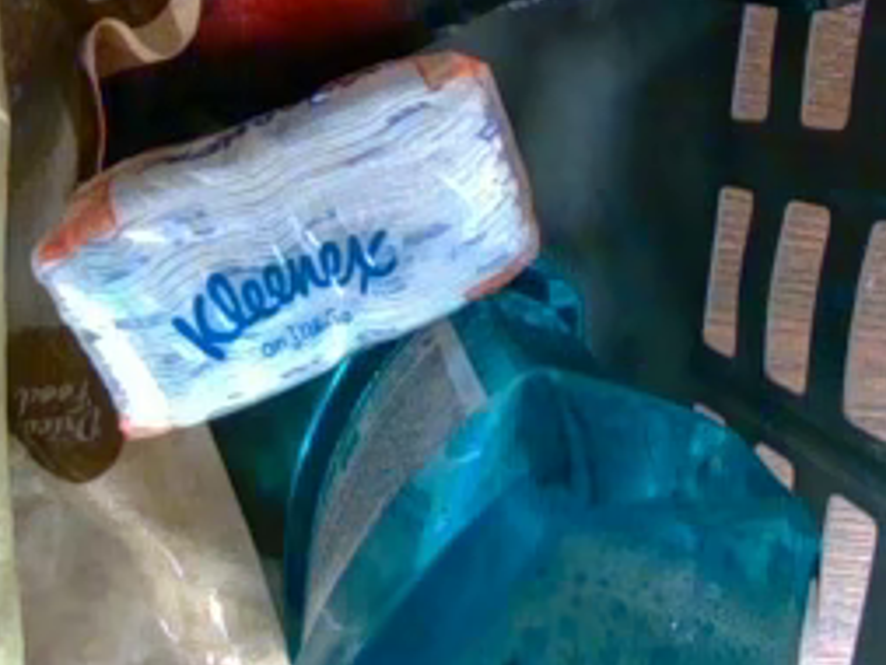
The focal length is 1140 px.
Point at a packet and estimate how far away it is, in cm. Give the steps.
Position in the image: (267, 243)
Edges: (74, 328), (516, 151)
Size in the image = sqrt((516 - 74)**2 + (328 - 151)**2) = 476 px
Physical size ~ 5.9 cm
Distance = focal length * physical size / size in the image = 1140 * 5.9 / 476 = 14.1 cm
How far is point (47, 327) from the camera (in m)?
0.155
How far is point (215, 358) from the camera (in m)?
0.141
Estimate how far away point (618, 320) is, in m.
0.193
